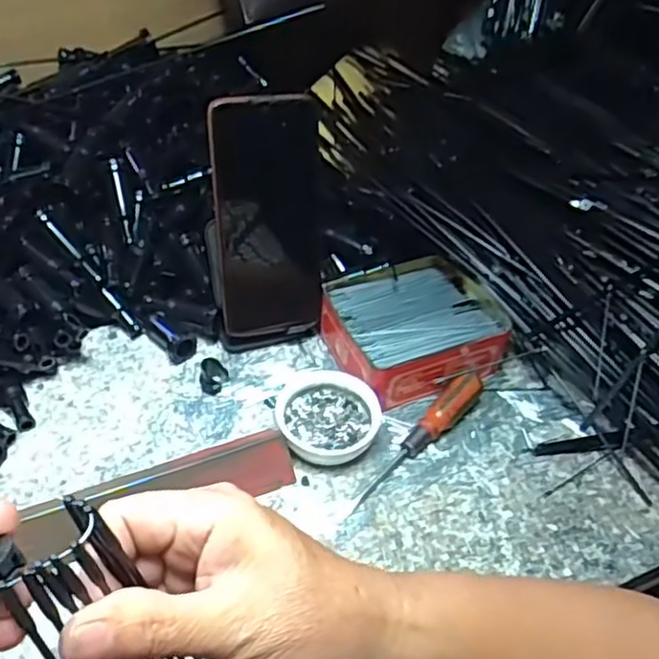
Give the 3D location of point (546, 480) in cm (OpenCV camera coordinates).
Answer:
(15.3, 11.0, 48.4)

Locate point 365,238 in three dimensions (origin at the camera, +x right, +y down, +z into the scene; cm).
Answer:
(2.9, -7.1, 58.9)

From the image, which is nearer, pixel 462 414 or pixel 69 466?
pixel 69 466

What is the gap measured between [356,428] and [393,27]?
17.45 inches

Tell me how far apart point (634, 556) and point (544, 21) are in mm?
555

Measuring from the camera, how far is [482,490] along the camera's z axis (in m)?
0.476

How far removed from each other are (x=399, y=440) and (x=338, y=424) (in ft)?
0.153

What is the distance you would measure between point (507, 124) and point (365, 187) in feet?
0.462

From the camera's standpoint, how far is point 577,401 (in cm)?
51.6

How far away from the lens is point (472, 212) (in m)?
0.584

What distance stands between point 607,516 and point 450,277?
0.744ft

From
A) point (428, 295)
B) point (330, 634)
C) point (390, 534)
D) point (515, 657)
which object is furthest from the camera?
point (428, 295)

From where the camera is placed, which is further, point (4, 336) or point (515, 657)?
point (4, 336)

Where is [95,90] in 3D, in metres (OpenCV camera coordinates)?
(-0.202, -0.200, 0.611)

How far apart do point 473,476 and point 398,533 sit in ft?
0.242

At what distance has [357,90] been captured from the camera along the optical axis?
689 millimetres

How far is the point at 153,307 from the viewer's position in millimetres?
560

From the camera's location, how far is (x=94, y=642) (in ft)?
0.641

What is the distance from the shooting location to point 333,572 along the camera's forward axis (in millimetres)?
241

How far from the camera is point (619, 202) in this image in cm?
56.6

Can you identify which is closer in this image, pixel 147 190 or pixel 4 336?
pixel 4 336

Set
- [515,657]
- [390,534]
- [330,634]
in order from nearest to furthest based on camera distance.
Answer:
[330,634], [515,657], [390,534]

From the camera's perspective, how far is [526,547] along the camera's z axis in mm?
445
